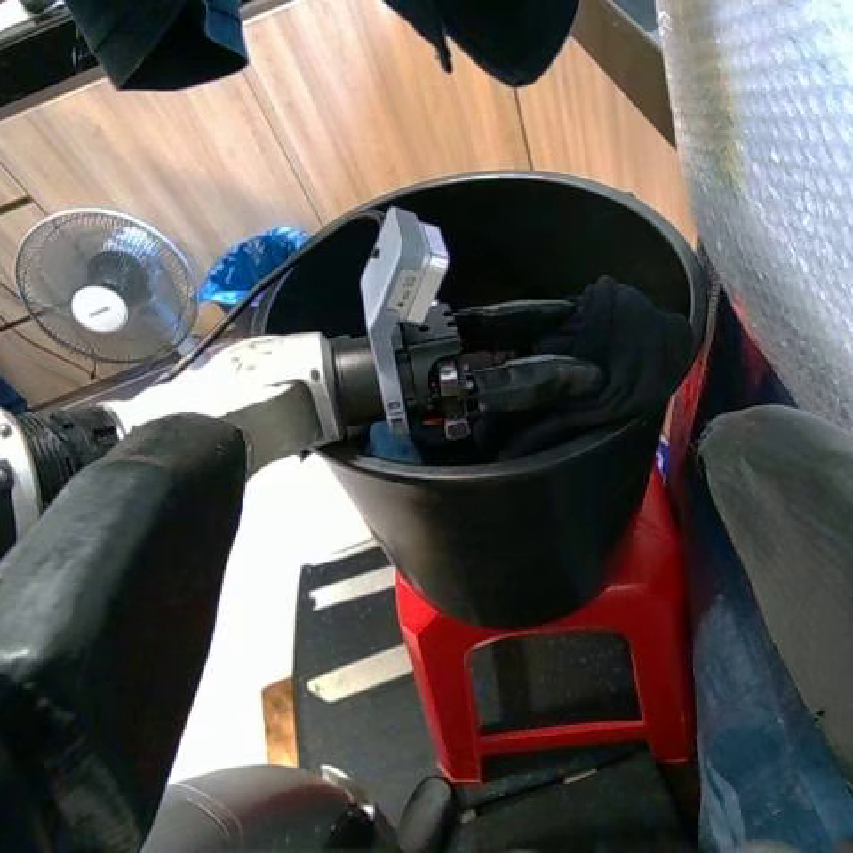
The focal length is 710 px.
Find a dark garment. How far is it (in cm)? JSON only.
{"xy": [148, 43], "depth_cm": 49.9}
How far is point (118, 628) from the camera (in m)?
0.062
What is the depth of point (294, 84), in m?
1.283
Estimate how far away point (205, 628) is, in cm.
8.2
